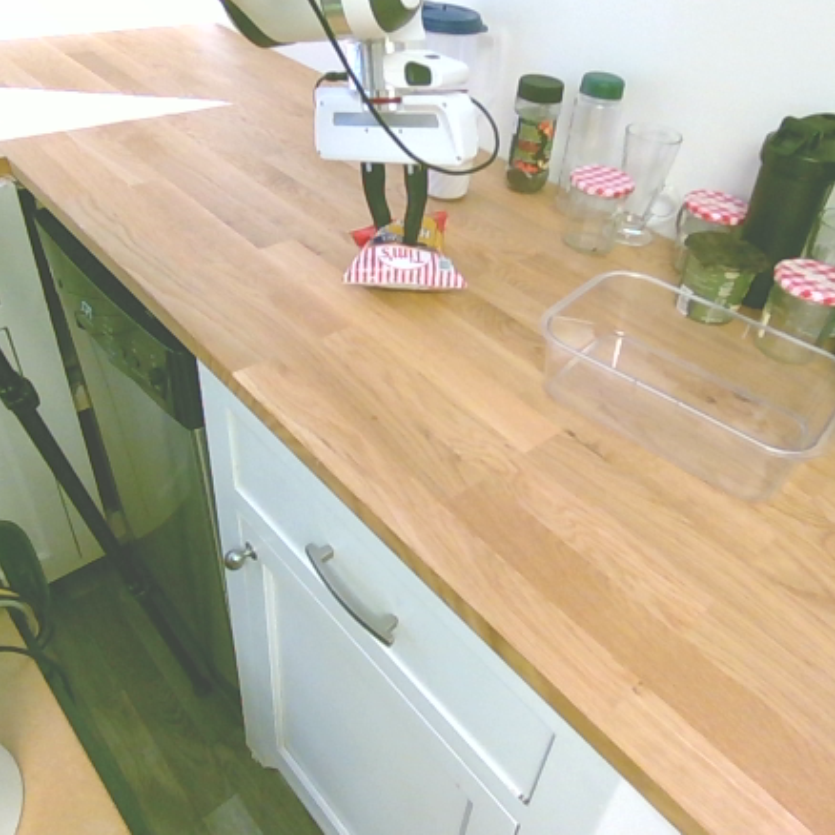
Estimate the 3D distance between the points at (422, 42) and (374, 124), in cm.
10.0
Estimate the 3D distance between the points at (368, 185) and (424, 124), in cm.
11.0
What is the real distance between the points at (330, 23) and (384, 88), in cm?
10.2
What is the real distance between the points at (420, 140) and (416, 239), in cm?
11.7
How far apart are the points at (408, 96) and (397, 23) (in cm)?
8.7
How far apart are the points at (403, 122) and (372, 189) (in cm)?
9.2
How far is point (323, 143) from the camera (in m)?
0.866
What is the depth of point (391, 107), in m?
0.802
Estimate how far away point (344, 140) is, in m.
0.850
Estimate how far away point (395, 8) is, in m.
0.677
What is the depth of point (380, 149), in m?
0.830
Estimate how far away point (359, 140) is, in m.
0.839
